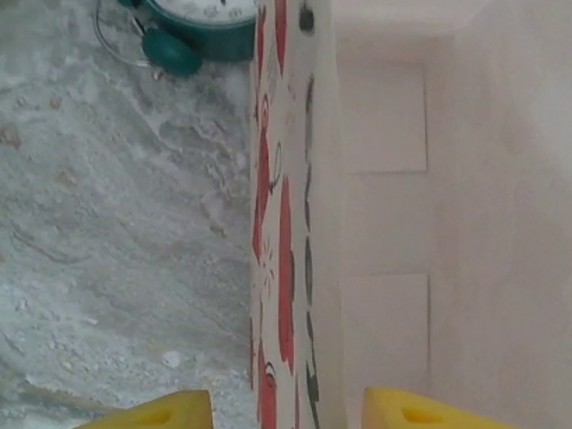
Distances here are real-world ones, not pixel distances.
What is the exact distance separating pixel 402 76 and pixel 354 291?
0.141 meters

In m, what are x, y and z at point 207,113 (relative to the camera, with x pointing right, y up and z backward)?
(-0.049, 0.063, -0.341)

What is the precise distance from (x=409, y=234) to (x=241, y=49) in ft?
0.502

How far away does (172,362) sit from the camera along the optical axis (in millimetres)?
329

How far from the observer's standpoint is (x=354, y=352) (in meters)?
0.340

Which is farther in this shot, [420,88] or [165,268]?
[420,88]

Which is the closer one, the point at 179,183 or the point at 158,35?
the point at 158,35

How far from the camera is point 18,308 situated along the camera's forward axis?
32.3 centimetres

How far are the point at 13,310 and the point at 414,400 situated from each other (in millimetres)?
303

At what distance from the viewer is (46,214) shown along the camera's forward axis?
328 millimetres

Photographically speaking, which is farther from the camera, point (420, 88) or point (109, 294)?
point (420, 88)

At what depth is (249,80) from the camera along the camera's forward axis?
345mm

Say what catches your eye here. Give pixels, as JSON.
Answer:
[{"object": "paper bag", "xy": [298, 225]}]

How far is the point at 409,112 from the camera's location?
0.353 metres

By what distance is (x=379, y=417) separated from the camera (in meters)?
0.079

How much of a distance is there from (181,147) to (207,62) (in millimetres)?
57

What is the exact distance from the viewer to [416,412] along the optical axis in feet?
0.262

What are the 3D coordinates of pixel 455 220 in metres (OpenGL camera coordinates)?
(0.100, -0.003, -0.328)
